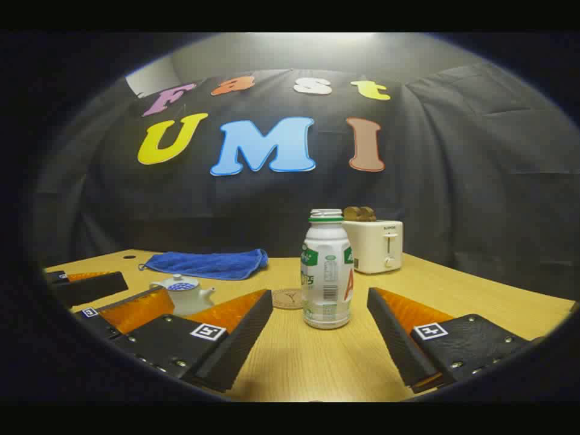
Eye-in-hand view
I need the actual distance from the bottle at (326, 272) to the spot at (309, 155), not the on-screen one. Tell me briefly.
Estimated: 51.6 centimeters.
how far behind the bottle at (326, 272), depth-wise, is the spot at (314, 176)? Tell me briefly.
Close to 40.9 centimeters.
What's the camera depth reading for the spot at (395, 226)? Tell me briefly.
The camera is 42.3 centimeters from the spot at (395, 226).
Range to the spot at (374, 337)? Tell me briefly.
17.2 centimeters or so.
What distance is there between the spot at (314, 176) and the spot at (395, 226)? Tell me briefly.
approx 32.8 centimeters
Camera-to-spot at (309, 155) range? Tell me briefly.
Around 60.9 centimeters.
